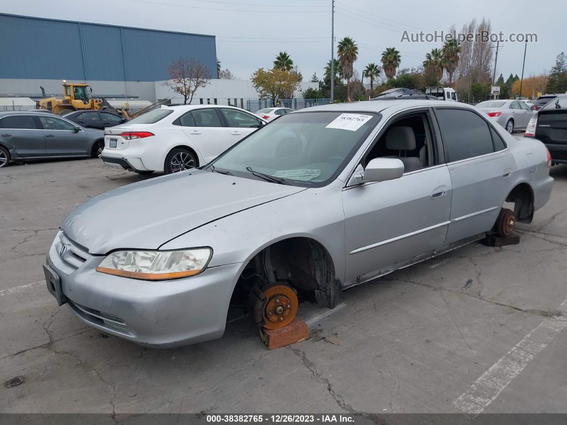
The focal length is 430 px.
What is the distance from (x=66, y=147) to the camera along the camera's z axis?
1240cm

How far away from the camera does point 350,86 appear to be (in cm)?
5350

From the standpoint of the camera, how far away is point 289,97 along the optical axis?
47126 millimetres

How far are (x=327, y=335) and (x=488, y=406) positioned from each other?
113cm

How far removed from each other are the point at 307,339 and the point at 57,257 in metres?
1.84

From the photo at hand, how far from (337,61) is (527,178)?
5298 centimetres

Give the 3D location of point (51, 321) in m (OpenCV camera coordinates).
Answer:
(-1.84, 0.87, 3.40)

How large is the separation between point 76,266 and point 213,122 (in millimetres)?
6719

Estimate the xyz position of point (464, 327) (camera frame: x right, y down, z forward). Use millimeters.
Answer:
(1356, 868, 3213)

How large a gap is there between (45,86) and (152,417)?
52564 millimetres

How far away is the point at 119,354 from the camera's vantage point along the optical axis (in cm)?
296

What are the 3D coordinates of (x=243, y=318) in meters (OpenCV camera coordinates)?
(-0.32, 0.85, 3.43)

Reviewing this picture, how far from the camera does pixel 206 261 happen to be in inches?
97.7

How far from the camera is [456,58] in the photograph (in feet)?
163

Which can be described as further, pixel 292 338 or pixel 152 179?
pixel 152 179

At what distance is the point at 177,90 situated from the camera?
41.1 metres

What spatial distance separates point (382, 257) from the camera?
11.3 feet

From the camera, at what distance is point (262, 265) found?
2994 mm

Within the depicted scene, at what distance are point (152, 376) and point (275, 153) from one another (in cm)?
212

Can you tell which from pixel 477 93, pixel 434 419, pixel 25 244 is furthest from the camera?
pixel 477 93

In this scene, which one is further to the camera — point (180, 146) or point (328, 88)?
point (328, 88)

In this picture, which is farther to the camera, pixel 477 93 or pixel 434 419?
pixel 477 93

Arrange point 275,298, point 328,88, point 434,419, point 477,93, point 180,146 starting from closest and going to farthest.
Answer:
point 434,419, point 275,298, point 180,146, point 477,93, point 328,88
